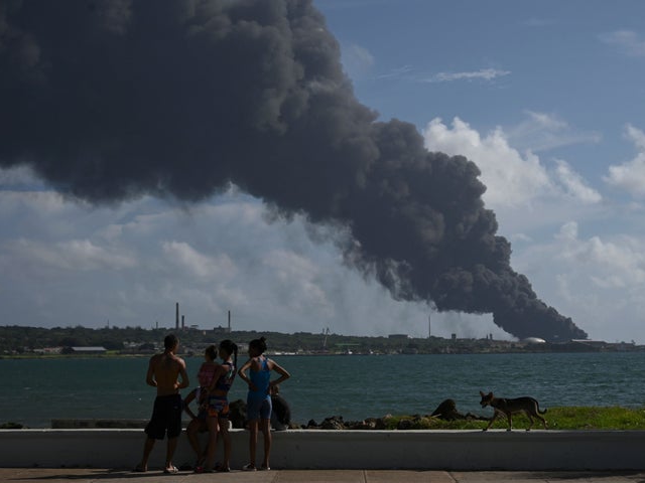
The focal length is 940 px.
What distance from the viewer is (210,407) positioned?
10695 mm

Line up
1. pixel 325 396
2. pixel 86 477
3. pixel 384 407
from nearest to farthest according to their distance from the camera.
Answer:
pixel 86 477 < pixel 384 407 < pixel 325 396

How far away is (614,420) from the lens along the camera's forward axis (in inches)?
813

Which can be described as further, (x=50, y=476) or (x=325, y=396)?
(x=325, y=396)

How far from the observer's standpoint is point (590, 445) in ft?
35.2

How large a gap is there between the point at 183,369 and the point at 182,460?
1.19 metres

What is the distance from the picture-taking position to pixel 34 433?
11.2m

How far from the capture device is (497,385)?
228 feet

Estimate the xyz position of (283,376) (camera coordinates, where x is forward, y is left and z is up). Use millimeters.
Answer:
(11065, 455, -1590)

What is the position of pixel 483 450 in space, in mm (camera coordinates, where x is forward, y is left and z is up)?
(10813, -1836, -2390)

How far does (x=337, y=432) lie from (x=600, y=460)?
9.81 feet

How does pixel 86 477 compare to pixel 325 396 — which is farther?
pixel 325 396

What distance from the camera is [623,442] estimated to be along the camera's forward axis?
423 inches

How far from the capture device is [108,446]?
1113 cm

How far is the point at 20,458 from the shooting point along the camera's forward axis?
1115 centimetres

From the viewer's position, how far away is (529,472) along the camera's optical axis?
1062 cm

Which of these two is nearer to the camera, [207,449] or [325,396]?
[207,449]

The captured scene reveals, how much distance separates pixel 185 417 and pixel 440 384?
4856 cm

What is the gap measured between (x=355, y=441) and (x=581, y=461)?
2.56 m

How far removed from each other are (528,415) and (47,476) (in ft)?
18.8

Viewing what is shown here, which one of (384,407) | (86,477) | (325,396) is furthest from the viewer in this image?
(325,396)

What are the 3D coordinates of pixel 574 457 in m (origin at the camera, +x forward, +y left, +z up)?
(10.72, -2.85, -2.45)

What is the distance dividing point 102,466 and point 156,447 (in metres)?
0.67
